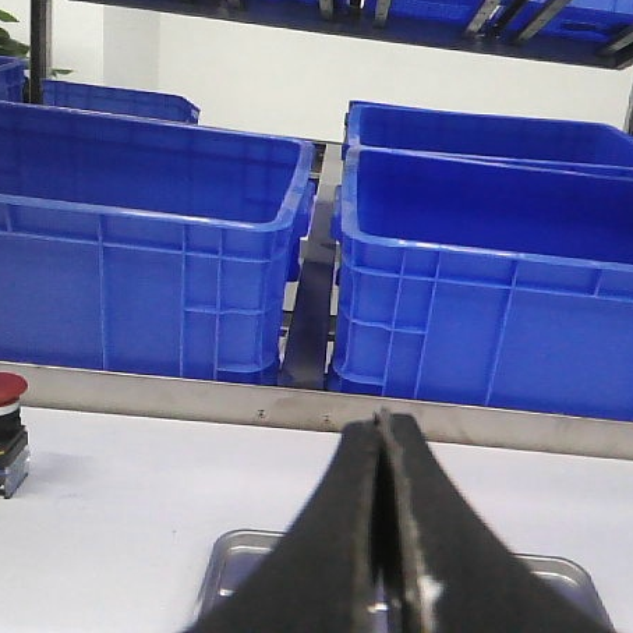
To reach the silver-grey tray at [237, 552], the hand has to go left.
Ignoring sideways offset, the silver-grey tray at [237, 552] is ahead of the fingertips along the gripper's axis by 24.5 centimetres.
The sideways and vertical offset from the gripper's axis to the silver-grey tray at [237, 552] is 8.6 centimetres to the left and 23.8 centimetres down.
